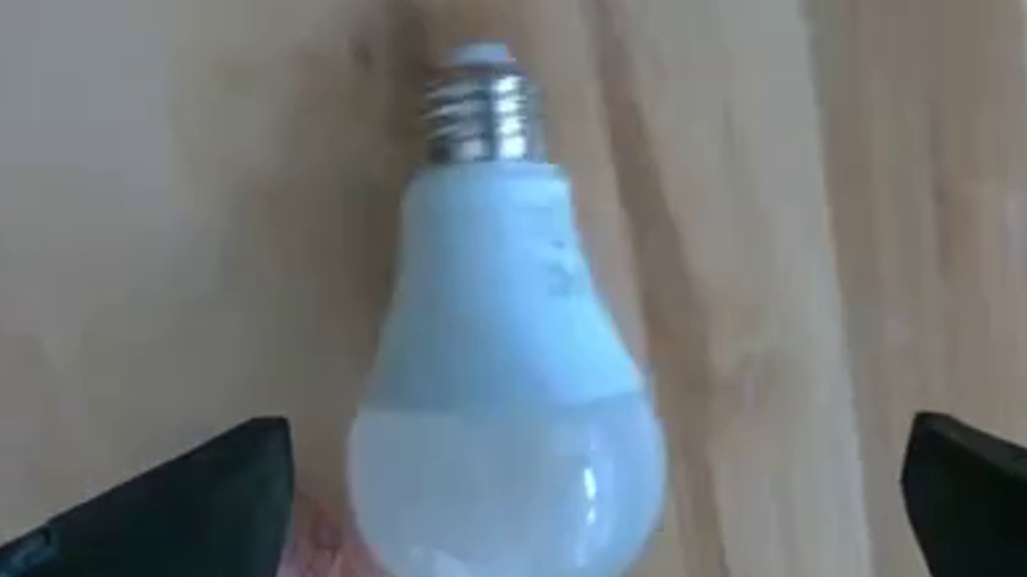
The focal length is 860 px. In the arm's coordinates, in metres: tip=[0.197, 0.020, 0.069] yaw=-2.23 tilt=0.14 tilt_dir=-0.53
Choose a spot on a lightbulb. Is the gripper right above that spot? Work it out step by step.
Lightbulb: pixel (506, 385)
Going straight down, the gripper lands at: (586, 362)
Gap right in the image ≈ -0.013 m
Gap up in the image ≈ -0.003 m
Image right, in the arm's axes = (cos(yaw), sin(yaw)) = (cos(-2.23), sin(-2.23)) = (-0.612, -0.790)
Image up, in the arm's axes = (-sin(yaw), cos(yaw)) = (0.790, -0.612)
Move = gap right · image right + gap up · image up = -0.013 · (-0.612, -0.790) + (-0.003) · (0.790, -0.612) = (0.006, 0.012) m
Target = tip + move = (0.197, 0.020) + (0.006, 0.012) = (0.203, 0.032) m
Length of the move = √(0.006² + 0.012²) = 0.013 m
Lined up (within 0.02 m)? 0.013 < 0.02, so yes
